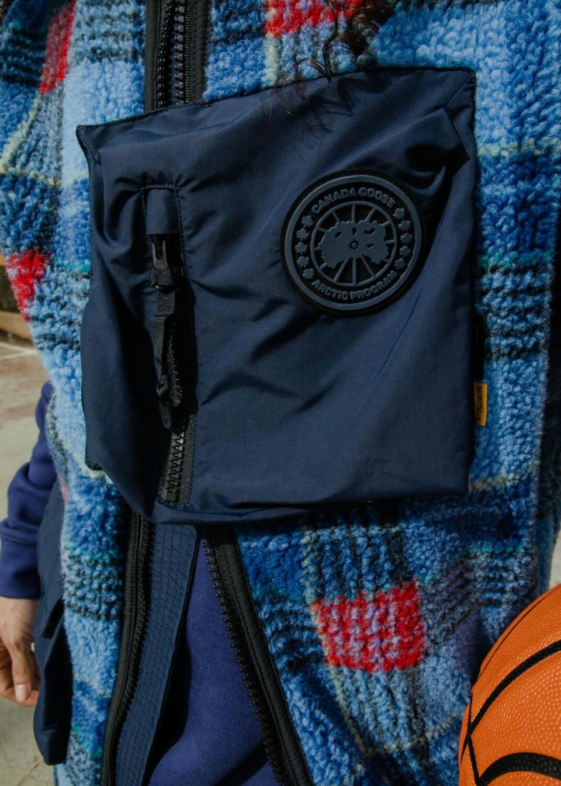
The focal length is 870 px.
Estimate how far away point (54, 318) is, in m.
0.472
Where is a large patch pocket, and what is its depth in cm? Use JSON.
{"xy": [284, 298], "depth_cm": 40.4}
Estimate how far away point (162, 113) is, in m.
0.421
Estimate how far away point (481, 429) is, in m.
0.431
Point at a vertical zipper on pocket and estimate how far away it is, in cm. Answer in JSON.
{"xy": [172, 369], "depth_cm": 42.7}
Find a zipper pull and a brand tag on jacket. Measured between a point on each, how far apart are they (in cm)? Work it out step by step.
Zipper pull: at (162, 325), depth ≈ 42.0 cm
Brand tag on jacket: at (352, 242), depth ≈ 40.3 cm
Difference in the image plane ≈ 9.7 cm
Depth difference = 42.0 − 40.3 = 1.7 cm
Distance = √(difference in the image plane² + depth difference²) = √(9.7² + 1.7²) = 9.8 cm
